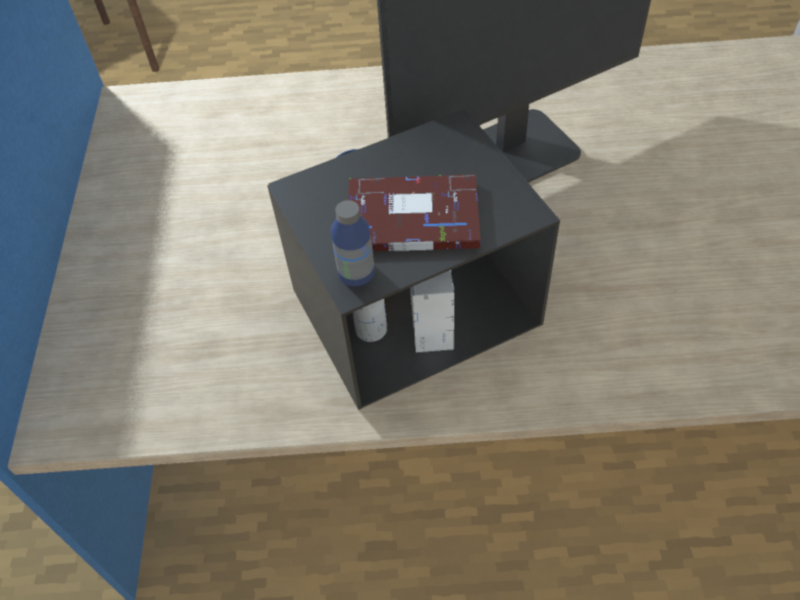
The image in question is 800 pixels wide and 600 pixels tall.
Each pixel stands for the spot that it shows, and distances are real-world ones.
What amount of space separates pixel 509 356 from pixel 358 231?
16.84 inches

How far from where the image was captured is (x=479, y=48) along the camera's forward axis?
138.8 centimetres

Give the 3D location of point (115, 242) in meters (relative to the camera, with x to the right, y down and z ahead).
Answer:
(-0.539, -0.109, 1.557)

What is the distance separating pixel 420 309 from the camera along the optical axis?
1273 mm

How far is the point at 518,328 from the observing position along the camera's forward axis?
1389 mm

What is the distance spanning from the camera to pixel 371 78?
1809mm

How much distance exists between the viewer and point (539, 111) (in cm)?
170.4

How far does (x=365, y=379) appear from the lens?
134.4cm

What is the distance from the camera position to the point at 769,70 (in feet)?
5.78

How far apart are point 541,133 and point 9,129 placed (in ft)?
3.23

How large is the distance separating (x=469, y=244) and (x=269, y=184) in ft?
1.08

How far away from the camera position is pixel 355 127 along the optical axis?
1.72 m

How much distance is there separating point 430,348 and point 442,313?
0.10 m

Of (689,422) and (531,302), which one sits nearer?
(689,422)

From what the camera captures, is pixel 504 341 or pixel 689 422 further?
pixel 504 341

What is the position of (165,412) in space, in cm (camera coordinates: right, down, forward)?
(-38.0, 18.2, 133.2)

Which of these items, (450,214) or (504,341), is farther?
(504,341)

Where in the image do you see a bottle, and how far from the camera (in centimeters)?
(352,245), 106.3 centimeters
